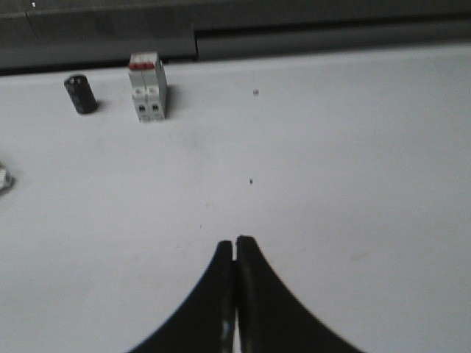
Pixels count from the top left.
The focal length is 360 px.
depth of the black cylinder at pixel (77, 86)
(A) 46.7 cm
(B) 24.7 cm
(A)
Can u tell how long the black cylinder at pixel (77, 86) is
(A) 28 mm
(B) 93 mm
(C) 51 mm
(C)
